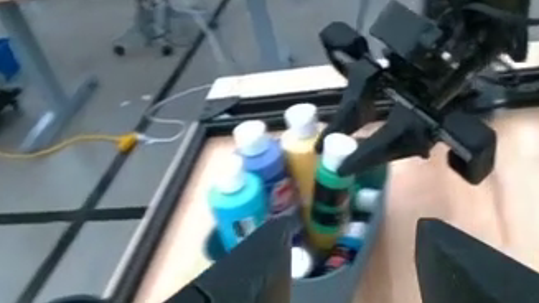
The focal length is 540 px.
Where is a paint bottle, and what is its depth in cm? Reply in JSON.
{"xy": [234, 195], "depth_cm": 45.8}
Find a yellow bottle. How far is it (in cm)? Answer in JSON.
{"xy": [300, 114], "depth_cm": 50.3}
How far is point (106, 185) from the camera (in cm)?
230.1
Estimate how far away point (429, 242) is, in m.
0.095
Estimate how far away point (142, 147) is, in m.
2.494
